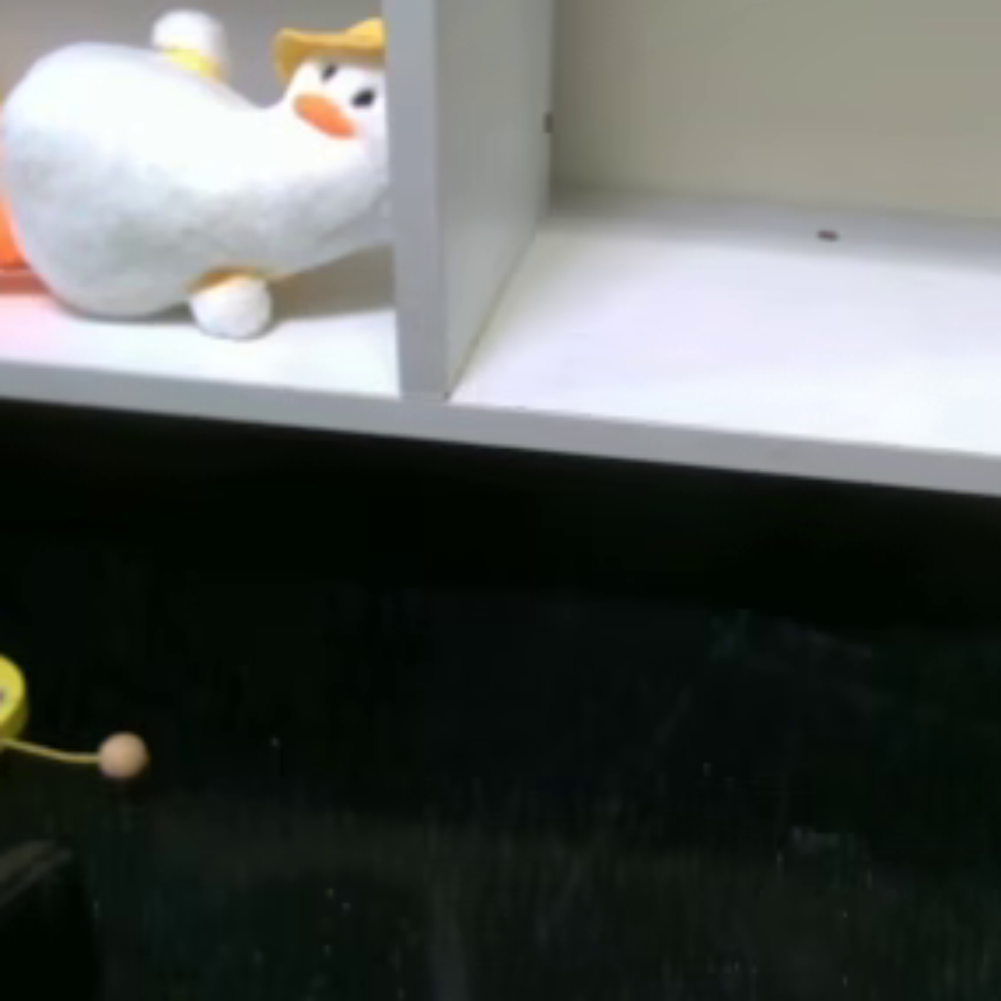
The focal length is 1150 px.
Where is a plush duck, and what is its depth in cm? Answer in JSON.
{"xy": [183, 194], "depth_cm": 32.1}
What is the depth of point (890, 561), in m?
0.421
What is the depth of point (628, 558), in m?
0.413
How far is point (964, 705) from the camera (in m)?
0.356
